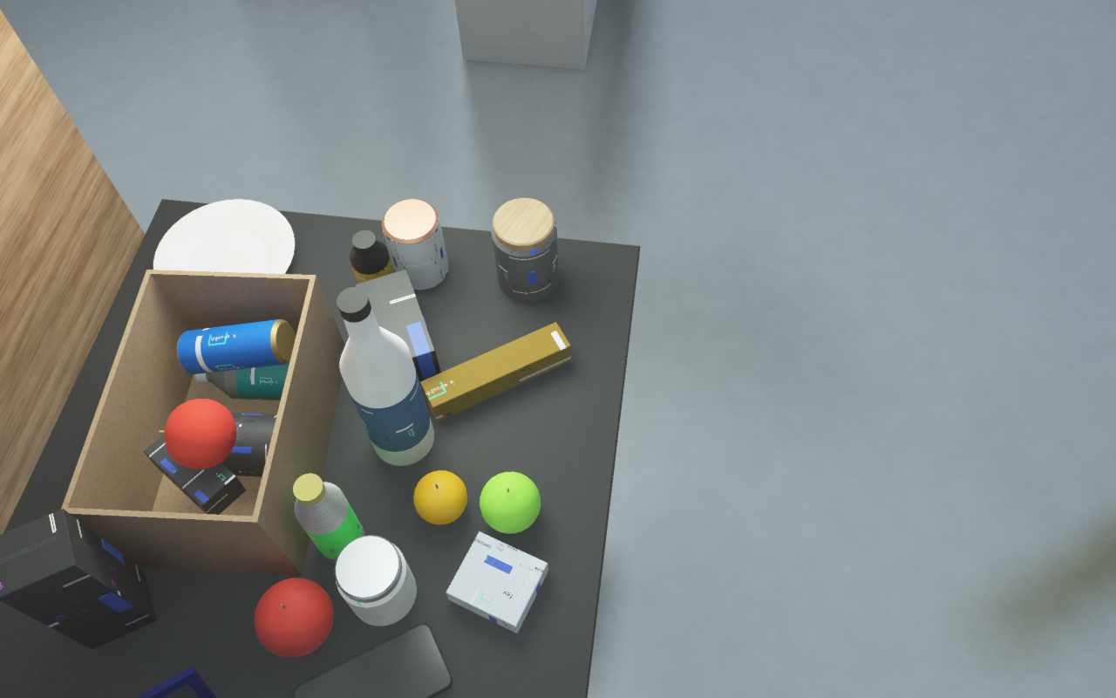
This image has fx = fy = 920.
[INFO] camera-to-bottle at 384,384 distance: 953mm
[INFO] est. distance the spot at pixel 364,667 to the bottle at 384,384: 308mm
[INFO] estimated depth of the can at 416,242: 1160mm
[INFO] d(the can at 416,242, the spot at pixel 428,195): 1120mm
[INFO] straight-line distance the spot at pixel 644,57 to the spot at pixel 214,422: 1859mm
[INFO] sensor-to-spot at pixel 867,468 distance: 1843mm
